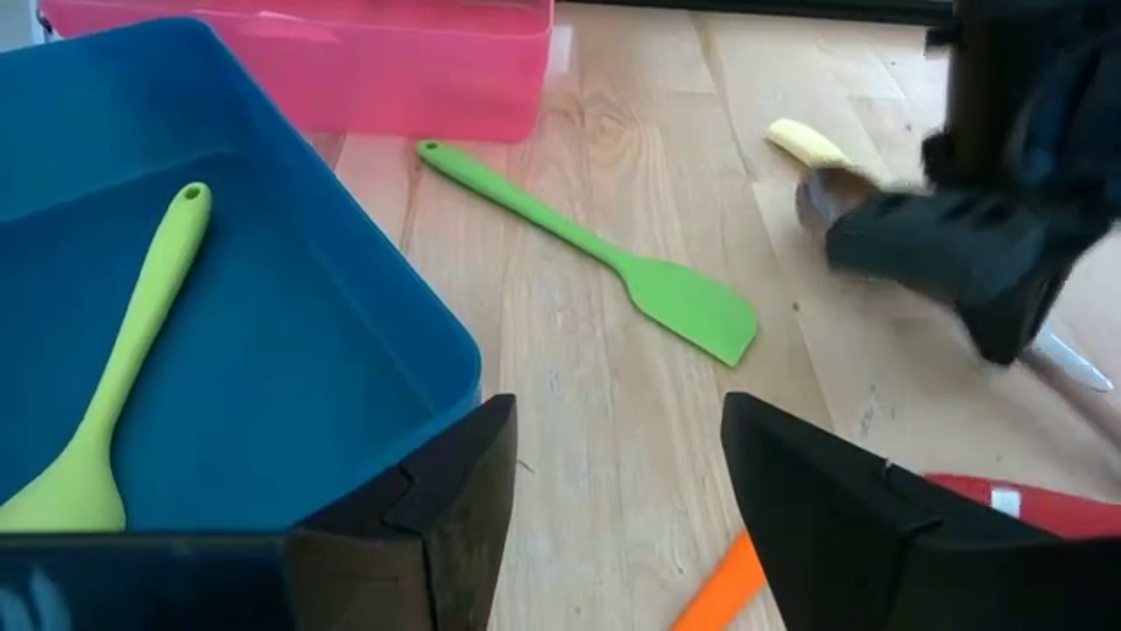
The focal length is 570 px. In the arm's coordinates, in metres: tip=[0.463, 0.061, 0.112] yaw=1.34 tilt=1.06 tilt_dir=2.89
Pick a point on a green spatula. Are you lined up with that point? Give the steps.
Green spatula: at (596, 246)
Where the gripper would land, going straight down: (581, 582)
Gap right in the picture ~ 0.009 m
Gap up in the picture ~ 0.153 m
Picture right, in the arm's axes = (cos(yaw), sin(yaw)) = (cos(1.34), sin(1.34)) = (0.229, 0.973)
Picture up, in the arm's axes = (-sin(yaw), cos(yaw)) = (-0.973, 0.229)
Move = gap right * picture right + gap up * picture up = 0.009 * (0.229, 0.973) + 0.153 * (-0.973, 0.229) = (-0.147, 0.044) m
Goal = tip + move = (0.463, 0.061) + (-0.147, 0.044) = (0.316, 0.105) m
Distance to move = sqrt((-0.147)**2 + 0.044**2) = 0.153 m
Lined up (within 0.02 m)? 0.153 >= 0.02, so no
